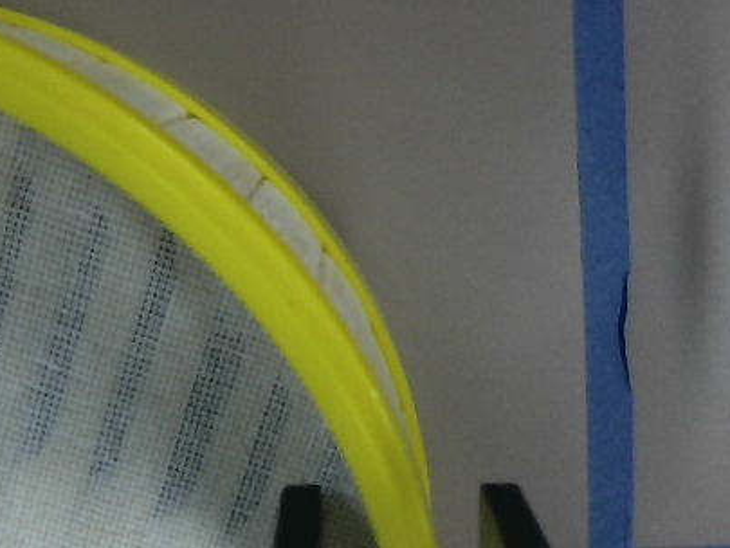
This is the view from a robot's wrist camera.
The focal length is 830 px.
what is distance of the spot at [305, 296] to the camera
Roughly is fine. -> 111 mm
Guess how far the spot at [501, 465] is from the lens. Roughly is fine. -> 186 mm
Tell me the distance between the spot at [339, 249] and the spot at [65, 411]. Roughly is fine. -> 61 mm
Depth check: is the spot at [128, 112] in front of the spot at [65, 411] from the camera's point of view? -> yep
From this vantage point, how far off is the spot at [631, 303]? Roughly is fine. -> 177 mm
